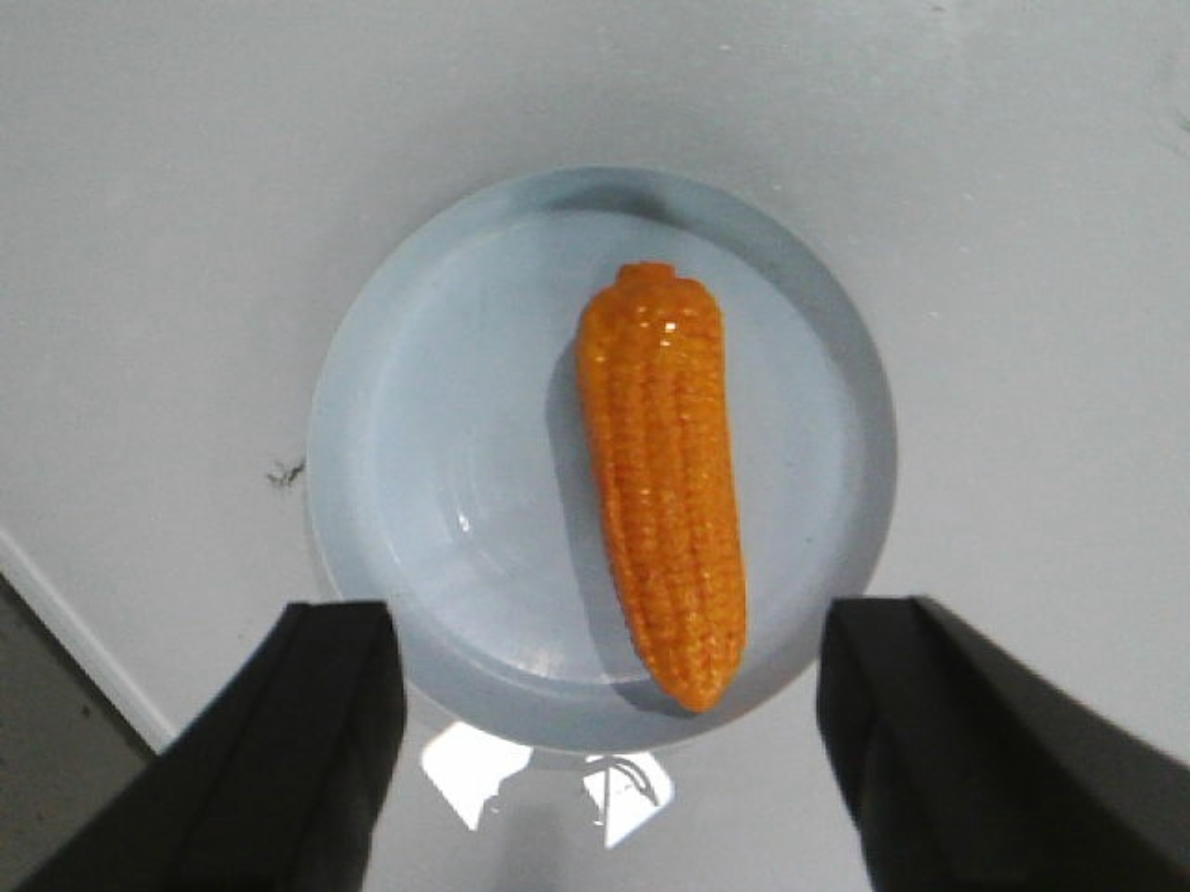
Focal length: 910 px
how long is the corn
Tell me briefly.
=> It comes to about 13.1 centimetres.
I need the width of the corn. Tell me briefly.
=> It measures about 3.8 centimetres.
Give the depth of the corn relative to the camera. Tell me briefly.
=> Roughly 25.7 centimetres from the viewpoint.
